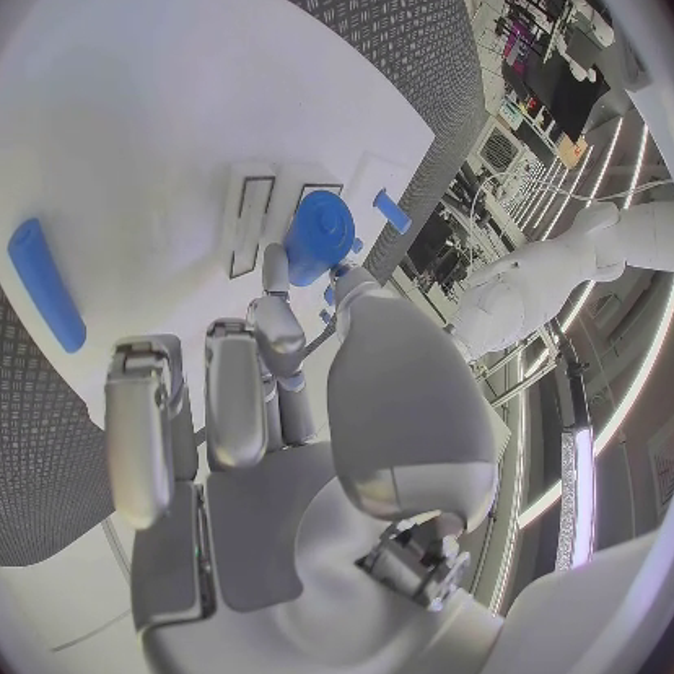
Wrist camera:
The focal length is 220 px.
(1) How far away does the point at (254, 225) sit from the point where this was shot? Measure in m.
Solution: 0.109
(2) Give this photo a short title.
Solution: Robot hand gripping a blue cylinder
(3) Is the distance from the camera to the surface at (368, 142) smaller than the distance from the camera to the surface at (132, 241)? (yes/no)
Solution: no
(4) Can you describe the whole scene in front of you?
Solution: Your grey and white robotic hand is holding a blue cylinder over a white surface with patterned dark grey material around it. Other blue pieces lie on the surface, including a long rounded one on the left. On the right, there is another white robotic arm and a cluttered indoor space with bright strip lights.
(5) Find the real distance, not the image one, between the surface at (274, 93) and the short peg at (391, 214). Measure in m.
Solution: 0.164
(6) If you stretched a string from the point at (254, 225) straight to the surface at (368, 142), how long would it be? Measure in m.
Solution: 0.112
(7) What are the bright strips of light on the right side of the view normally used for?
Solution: They are normally used to light up a room.
